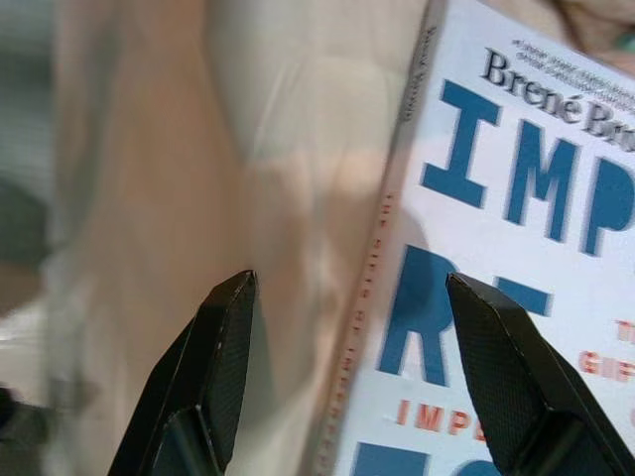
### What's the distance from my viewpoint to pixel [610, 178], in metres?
Somewhere near 0.15 meters.

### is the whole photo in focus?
no, it's pretty soft overall, and the left side is especially blurry.

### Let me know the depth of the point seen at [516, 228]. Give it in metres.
Roughly 0.14 meters.

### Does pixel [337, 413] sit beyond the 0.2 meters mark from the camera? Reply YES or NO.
NO.

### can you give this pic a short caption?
a robot gripper reaches toward a white paperback with big blue letters on its cover.

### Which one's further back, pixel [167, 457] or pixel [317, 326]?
It would be pixel [317, 326].

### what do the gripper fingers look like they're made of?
they look like they're made of hard black plastic.

